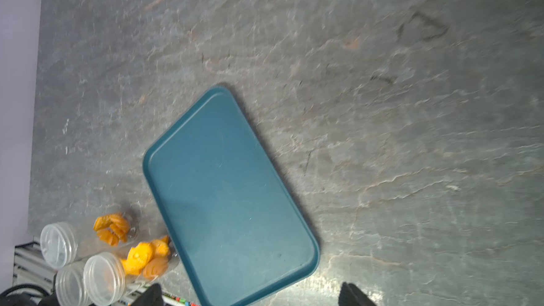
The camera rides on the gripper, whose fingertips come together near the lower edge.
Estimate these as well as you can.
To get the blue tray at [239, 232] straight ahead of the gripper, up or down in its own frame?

Down.

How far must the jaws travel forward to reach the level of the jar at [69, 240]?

7.0 inches.

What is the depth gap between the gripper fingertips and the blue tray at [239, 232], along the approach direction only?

7.8 inches.

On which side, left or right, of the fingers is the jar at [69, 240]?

Left.

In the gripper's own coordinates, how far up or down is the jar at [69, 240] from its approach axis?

Down: 5.1 inches.

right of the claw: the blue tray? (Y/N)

N.

